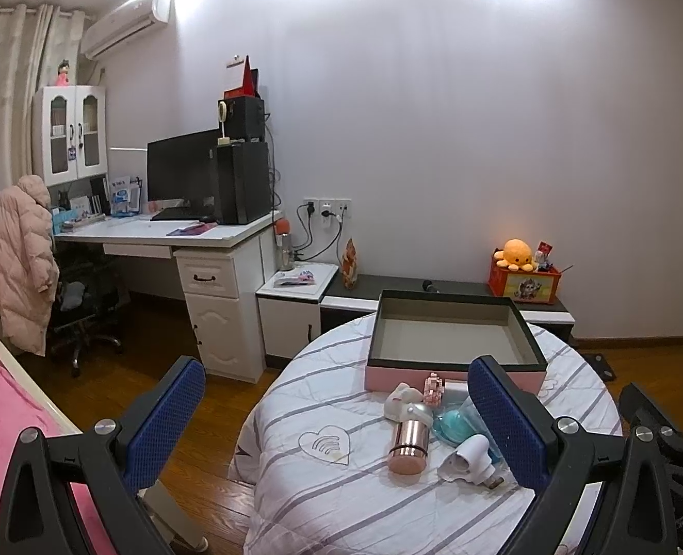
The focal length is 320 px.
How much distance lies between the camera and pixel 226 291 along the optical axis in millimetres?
1260

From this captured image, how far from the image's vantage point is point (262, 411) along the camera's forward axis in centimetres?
42.7

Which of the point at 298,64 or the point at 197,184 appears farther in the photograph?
the point at 197,184

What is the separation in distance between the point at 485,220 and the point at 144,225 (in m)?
1.798

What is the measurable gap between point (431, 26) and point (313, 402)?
1634 mm

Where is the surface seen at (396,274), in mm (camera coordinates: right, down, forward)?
(286, -14, 1644)

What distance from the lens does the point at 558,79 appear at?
1.085 meters

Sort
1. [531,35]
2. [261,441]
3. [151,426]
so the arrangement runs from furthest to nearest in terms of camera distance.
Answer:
1. [531,35]
2. [261,441]
3. [151,426]

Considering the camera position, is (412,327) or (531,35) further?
(531,35)

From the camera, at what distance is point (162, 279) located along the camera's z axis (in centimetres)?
205.4

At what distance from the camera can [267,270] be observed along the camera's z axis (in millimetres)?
1531

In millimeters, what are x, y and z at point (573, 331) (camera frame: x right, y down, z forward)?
(1405, 338, 1527)

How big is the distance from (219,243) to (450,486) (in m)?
1.136

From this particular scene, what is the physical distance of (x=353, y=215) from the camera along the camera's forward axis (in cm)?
158.1

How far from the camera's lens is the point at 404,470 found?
0.312m

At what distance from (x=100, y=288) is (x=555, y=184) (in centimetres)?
252.9

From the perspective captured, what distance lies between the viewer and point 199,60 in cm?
140.9

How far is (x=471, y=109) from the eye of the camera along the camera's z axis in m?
1.267

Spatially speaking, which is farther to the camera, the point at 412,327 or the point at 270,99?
the point at 270,99

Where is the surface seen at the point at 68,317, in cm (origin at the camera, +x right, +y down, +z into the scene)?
(-149.7, 24.1, 126.2)

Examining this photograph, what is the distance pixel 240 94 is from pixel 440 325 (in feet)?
4.171

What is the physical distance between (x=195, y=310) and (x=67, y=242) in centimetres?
117.0

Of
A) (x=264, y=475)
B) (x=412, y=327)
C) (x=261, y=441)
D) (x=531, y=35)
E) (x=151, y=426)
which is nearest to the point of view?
(x=151, y=426)
